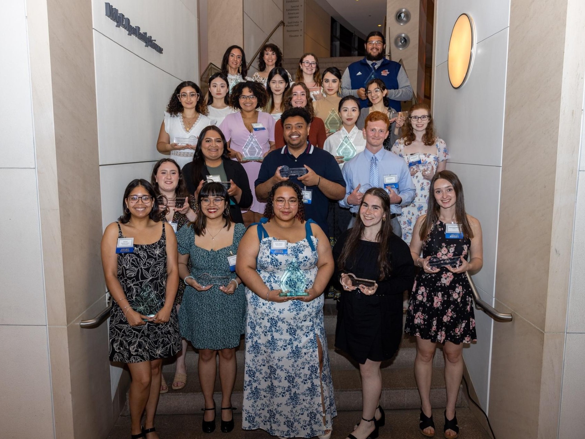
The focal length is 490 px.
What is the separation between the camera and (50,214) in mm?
2958

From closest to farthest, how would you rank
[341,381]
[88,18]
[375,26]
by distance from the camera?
[88,18] → [341,381] → [375,26]

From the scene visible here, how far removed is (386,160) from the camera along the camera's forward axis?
4036 mm

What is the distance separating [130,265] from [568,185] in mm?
2776

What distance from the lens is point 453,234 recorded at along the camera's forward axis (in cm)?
339

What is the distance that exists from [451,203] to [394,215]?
0.71m

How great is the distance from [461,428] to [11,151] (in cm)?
366

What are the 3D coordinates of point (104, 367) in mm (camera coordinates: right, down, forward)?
(-1398, 1100, 3631)

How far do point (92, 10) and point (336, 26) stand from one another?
17.4m

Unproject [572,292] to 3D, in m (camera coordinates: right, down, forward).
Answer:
(1.67, 0.43, 2.86)

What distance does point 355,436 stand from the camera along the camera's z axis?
3474 mm

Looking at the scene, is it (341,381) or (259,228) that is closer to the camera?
(259,228)

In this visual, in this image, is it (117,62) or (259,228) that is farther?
(117,62)

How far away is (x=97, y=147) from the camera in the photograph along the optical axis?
11.5 ft

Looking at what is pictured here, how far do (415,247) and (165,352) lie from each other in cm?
195

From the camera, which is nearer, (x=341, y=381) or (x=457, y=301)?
(x=457, y=301)

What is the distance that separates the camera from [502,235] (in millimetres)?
3449

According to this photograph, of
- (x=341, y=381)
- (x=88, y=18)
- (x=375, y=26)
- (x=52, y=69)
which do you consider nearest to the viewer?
(x=52, y=69)

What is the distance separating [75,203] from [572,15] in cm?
316

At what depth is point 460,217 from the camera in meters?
3.46

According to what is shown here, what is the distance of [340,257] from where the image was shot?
11.2ft

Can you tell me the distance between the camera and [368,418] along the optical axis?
11.4 feet

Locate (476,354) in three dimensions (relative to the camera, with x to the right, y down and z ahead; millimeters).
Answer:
(1488, 1087, 3893)
